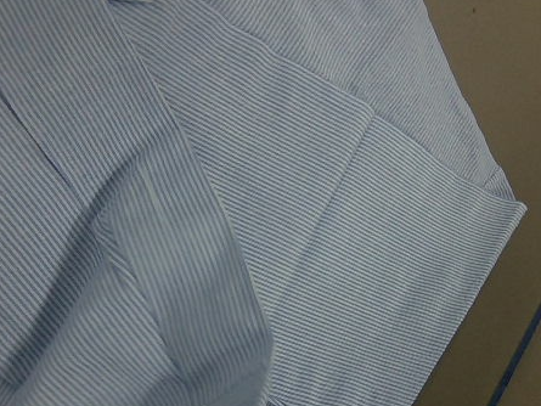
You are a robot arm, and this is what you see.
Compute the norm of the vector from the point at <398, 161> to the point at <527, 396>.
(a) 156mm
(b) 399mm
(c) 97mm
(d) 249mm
(d) 249mm
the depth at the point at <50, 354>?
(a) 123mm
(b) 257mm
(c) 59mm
(b) 257mm
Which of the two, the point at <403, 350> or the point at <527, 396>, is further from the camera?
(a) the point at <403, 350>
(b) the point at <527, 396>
(b) the point at <527, 396>
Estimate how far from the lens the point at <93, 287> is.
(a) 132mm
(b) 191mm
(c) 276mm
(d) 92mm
(c) 276mm
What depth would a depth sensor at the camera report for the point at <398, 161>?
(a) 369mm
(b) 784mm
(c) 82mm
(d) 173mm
(a) 369mm
